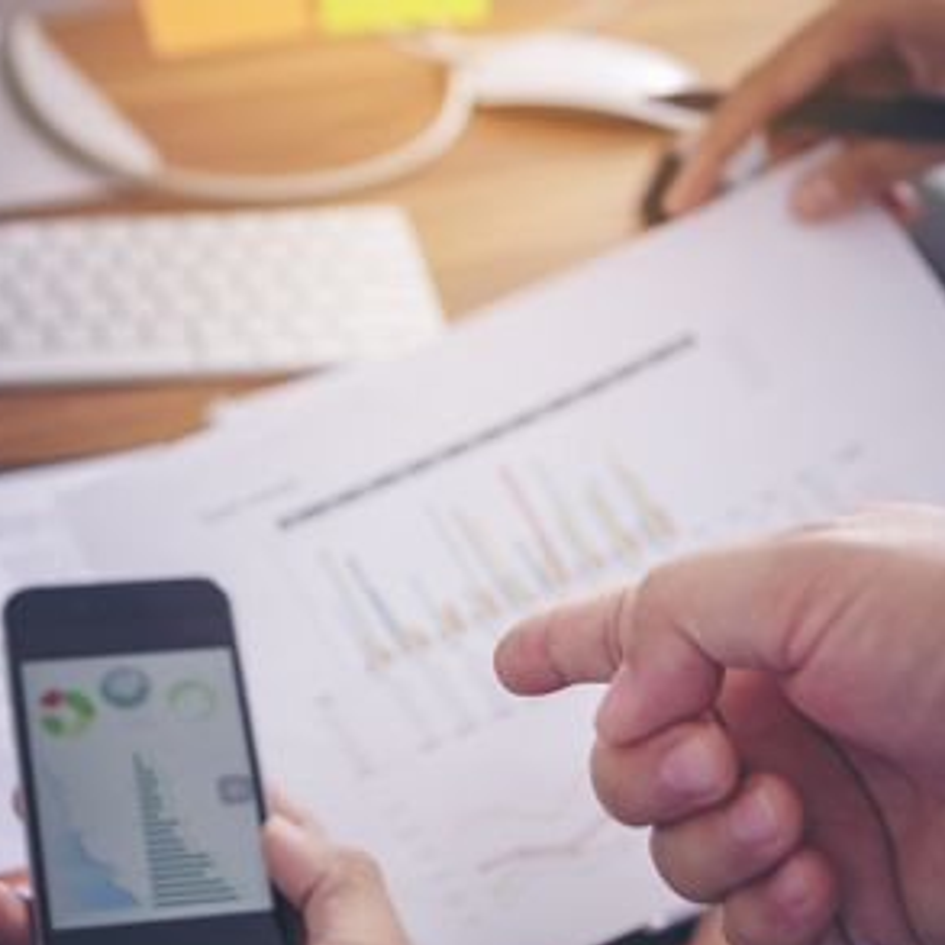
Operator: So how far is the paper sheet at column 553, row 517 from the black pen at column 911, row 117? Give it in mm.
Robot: 211
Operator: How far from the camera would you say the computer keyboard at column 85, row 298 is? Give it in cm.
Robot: 95.5
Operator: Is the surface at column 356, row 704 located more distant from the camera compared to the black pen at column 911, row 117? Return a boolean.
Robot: False
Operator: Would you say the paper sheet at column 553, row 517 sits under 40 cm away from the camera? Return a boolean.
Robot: False
